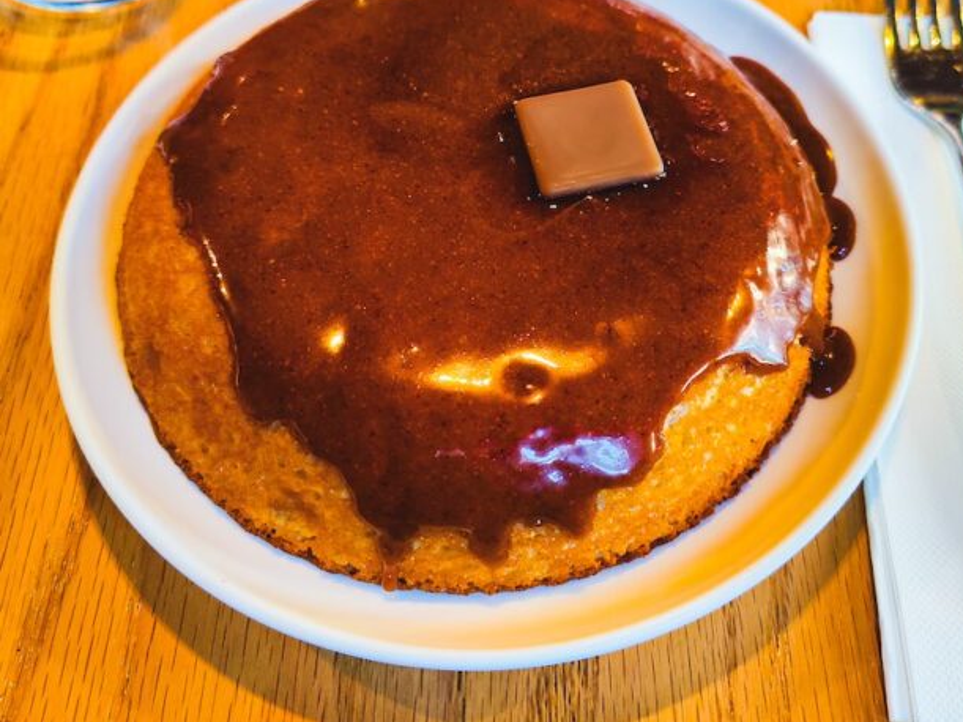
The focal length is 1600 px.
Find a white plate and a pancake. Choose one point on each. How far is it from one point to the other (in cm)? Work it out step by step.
White plate: pixel (525, 614), depth ~ 35.2 cm
Pancake: pixel (483, 322), depth ~ 35.5 cm
Offset in the image plane ~ 6.5 cm
Depth offset = 35.5 - 35.2 = 0.3 cm
Distance = sqrt(offset in the image plane**2 + depth offset**2) = sqrt(6.5**2 + 0.3**2) = 6.5 cm
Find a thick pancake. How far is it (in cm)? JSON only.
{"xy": [319, 492], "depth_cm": 35.6}
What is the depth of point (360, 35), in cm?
40.4
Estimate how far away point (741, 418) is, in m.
0.371
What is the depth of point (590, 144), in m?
0.374
